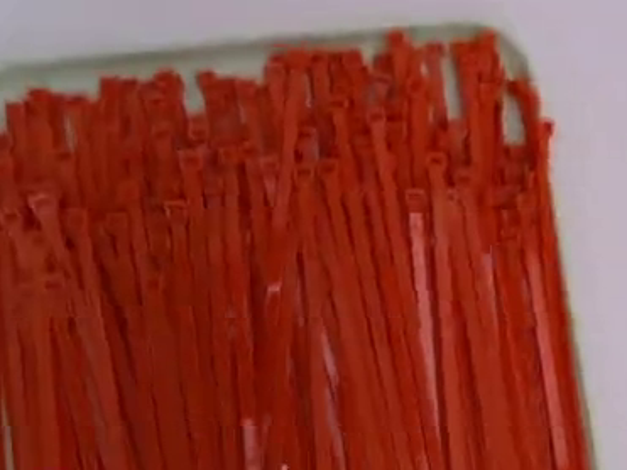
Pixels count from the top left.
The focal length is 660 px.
Seen from the camera, the spot at pixel <38, 93> lies at a depth of 31 centimeters.
The spot at pixel <284, 322> lies at roughly 29 centimeters from the camera.
As far as I can tell, the spot at pixel <154, 360> is 29 centimeters from the camera.
The real-world distance between the spot at pixel <2, 420> and the spot at pixel <284, 322> is approximately 13 centimeters.
